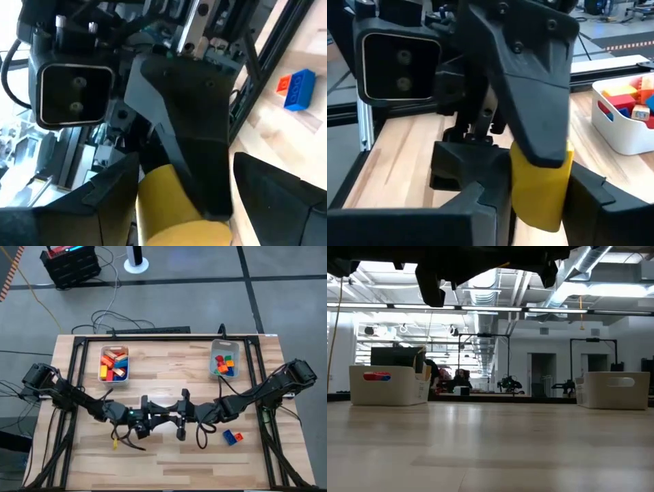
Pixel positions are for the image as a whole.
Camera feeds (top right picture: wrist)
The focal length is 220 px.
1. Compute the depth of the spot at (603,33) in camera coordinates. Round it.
The distance from the camera to the spot at (603,33) is 140 inches.
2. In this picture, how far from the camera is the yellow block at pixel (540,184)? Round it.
The camera is separated from the yellow block at pixel (540,184) by 3 inches.
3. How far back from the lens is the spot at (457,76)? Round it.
From the look of it, the spot at (457,76) is 5 inches from the camera.
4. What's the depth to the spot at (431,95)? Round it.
Along the camera's viewing axis, the spot at (431,95) is 6 inches out.
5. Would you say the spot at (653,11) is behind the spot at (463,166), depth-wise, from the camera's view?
yes
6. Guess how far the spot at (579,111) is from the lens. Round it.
Relative to the camera, the spot at (579,111) sits at a depth of 19 inches.
